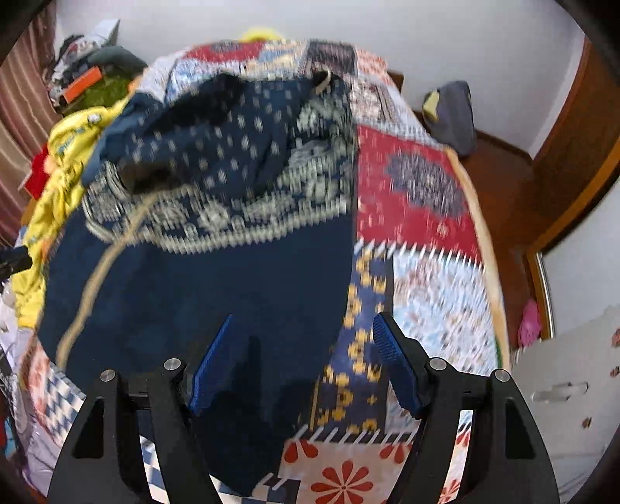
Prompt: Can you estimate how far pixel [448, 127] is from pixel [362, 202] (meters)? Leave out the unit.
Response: 1.279

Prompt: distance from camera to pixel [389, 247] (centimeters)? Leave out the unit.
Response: 20.6

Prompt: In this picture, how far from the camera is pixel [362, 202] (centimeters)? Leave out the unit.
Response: 23.4

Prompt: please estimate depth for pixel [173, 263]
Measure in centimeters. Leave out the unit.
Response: 18.2

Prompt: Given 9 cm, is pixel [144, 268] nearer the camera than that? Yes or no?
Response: no

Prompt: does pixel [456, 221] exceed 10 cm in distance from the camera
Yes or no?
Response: yes

